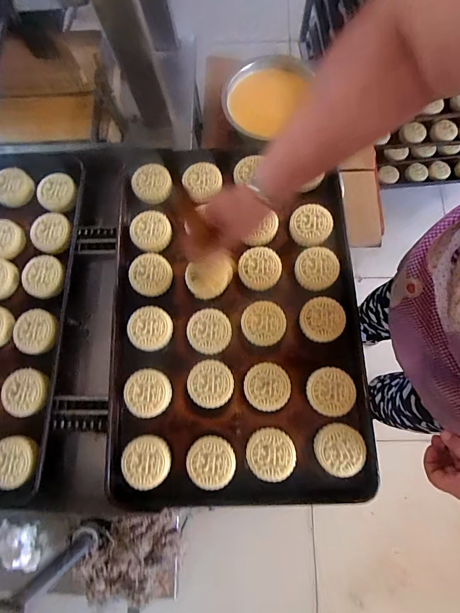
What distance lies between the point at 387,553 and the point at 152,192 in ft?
4.34

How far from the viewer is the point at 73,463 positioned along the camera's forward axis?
53.5cm

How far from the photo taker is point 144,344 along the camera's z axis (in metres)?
0.53

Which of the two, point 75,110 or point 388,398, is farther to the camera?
point 388,398

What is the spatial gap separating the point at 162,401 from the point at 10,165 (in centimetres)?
56.1

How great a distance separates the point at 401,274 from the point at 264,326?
10.96 inches

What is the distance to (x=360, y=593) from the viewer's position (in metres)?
1.05

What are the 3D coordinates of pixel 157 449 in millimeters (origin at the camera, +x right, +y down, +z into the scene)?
(-109, 216, 485)

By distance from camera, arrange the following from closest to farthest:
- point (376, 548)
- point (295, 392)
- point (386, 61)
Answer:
1. point (386, 61)
2. point (295, 392)
3. point (376, 548)

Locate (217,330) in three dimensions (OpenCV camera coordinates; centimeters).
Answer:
(-2.0, 3.9, 52.3)

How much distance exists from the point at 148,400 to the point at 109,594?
0.27 meters

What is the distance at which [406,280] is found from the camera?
0.57m

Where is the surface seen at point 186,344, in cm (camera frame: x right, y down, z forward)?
(-7.4, 6.4, 53.9)

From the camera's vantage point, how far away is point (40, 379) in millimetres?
523

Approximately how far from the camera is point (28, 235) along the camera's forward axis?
24.14 inches

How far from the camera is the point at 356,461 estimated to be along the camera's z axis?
0.47m

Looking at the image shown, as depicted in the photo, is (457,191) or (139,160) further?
(457,191)

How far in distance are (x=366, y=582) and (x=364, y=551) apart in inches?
3.34

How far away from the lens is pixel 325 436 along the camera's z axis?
0.48 metres

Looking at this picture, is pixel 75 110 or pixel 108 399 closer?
pixel 108 399

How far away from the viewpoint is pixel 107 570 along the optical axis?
0.47 m

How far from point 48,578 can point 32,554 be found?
0.13 meters

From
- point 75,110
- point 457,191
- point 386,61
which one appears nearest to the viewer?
point 386,61
